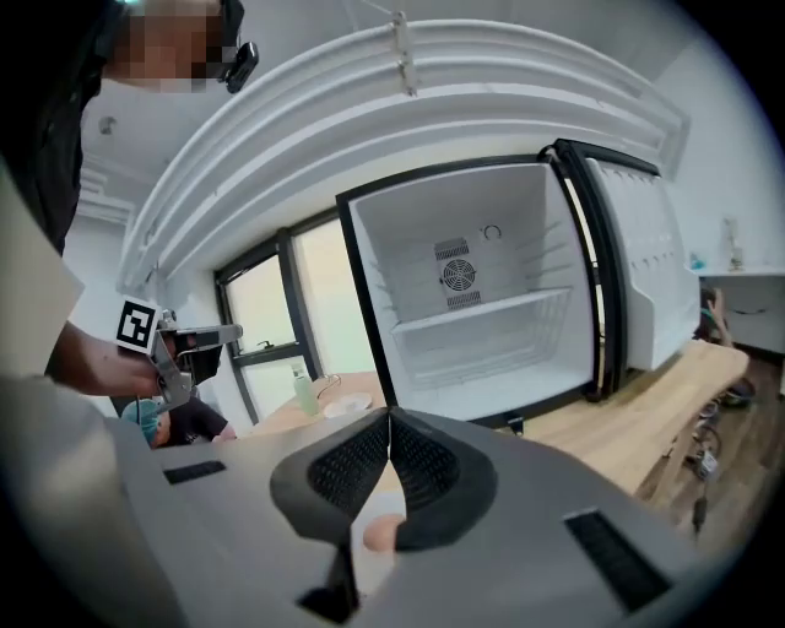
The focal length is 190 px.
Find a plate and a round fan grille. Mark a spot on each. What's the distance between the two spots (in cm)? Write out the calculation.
Plate: at (356, 402), depth: about 53.1 cm
Round fan grille: at (459, 274), depth: about 46.0 cm
Offset across the image: about 46.9 cm
Depth offset = 53.1 - 46.0 = 7.1 cm
Distance = sqrt(offset across the image^2 + depth offset^2) = sqrt(46.9^2 + 7.1^2) = 47.4 cm
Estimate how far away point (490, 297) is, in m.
0.455
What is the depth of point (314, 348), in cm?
124.0
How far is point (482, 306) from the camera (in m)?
0.346
